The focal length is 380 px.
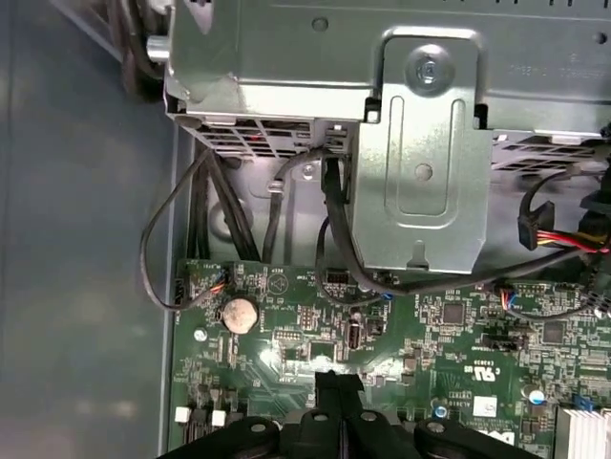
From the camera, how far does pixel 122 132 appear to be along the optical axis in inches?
6.24

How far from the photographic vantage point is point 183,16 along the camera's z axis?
12.2cm

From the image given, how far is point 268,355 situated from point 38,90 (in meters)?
0.169

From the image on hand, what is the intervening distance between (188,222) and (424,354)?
0.535 feet

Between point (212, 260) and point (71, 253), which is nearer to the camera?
point (71, 253)

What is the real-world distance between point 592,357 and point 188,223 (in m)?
0.252

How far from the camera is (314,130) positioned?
6.12 inches

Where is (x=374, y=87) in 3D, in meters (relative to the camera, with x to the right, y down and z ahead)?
(0.025, -0.054, 0.137)

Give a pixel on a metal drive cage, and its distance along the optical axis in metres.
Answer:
[421,143], 0.135 metres

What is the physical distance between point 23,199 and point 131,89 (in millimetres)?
69

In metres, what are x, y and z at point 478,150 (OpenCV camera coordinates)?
(0.062, -0.030, 0.135)

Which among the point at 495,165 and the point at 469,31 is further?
the point at 495,165

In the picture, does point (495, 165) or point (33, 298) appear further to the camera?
point (495, 165)

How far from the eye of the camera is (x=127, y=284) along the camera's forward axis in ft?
0.559

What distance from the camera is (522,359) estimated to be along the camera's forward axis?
21.6 cm

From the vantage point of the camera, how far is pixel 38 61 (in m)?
0.109

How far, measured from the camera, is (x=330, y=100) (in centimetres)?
13.8

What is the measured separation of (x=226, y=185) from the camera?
226 mm
